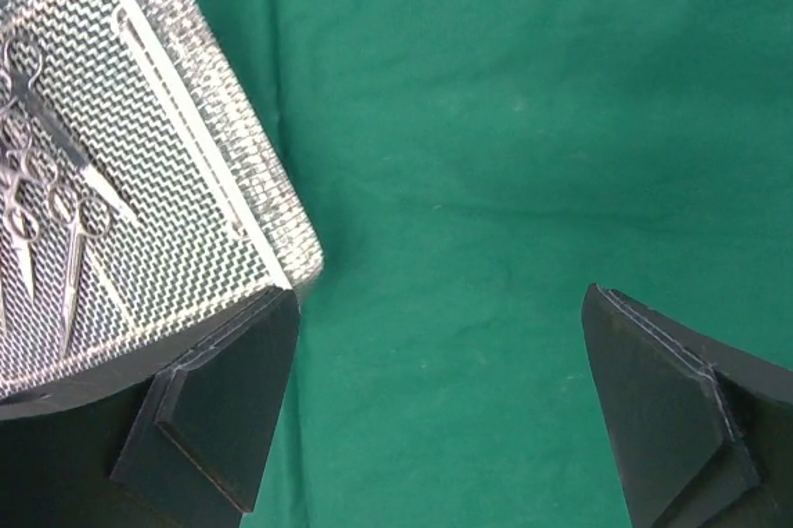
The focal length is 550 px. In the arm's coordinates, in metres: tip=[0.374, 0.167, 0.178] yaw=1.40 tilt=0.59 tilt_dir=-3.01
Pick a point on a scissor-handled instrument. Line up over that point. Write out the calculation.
Scissor-handled instrument: at (25, 97)
Spot straight below the gripper: (492, 169)
Error right in the image ≈ -0.297 m
Error up in the image ≈ 0.033 m
Image right, in the arm's axes = (cos(yaw), sin(yaw)) = (cos(1.40), sin(1.40)) = (0.170, 0.985)
Image up, in the arm's axes = (-sin(yaw), cos(yaw)) = (-0.985, 0.170)
Move = error right × image right + error up × image up = -0.297 × (0.170, 0.985) + 0.033 × (-0.985, 0.170) = (-0.083, -0.287) m
Target = tip + move = (0.374, 0.167) + (-0.083, -0.287) = (0.291, -0.120) m
Length of the move = √((-0.083)² + (-0.287)²) = 0.299 m
Lined up before the move (within 0.02 m)? 0.299 ≥ 0.02, so no
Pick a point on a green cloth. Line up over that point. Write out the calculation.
Green cloth: at (527, 97)
Spot straight below the gripper: (492, 169)
Error right in the image ≈ 0.018 m
Error up in the image ≈ 0.040 m
Image right, in the arm's axes = (cos(yaw), sin(yaw)) = (cos(1.40), sin(1.40)) = (0.170, 0.985)
Image up, in the arm's axes = (-sin(yaw), cos(yaw)) = (-0.985, 0.170)
Move = error right × image right + error up × image up = 0.018 × (0.170, 0.985) + 0.040 × (-0.985, 0.170) = (-0.036, 0.025) m
Target = tip + move = (0.374, 0.167) + (-0.036, 0.025) = (0.338, 0.192) m
Length of the move = √((-0.036)² + 0.025²) = 0.044 m
Lined up before the move (within 0.02 m)? 0.044 ≥ 0.02, so no
